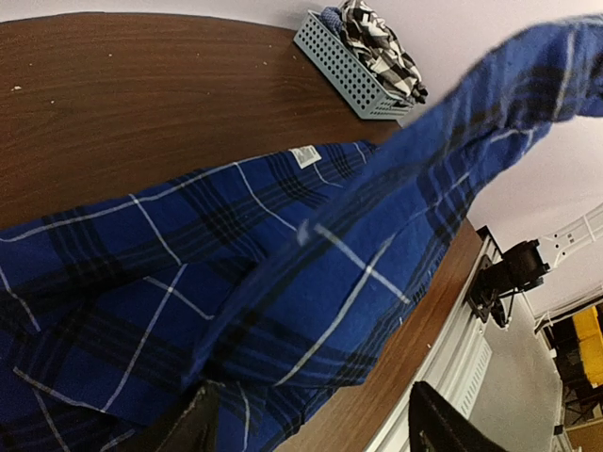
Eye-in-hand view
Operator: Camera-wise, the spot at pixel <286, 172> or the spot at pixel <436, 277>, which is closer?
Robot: the spot at pixel <286, 172>
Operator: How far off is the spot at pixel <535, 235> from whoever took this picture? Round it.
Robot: 66cm
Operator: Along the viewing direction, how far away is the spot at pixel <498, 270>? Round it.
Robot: 54cm
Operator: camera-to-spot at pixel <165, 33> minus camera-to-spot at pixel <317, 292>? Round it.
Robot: 27cm
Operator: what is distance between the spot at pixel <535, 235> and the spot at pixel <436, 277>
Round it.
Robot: 40cm
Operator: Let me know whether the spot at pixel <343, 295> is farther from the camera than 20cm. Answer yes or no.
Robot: no
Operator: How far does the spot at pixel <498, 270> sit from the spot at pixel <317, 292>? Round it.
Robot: 54cm
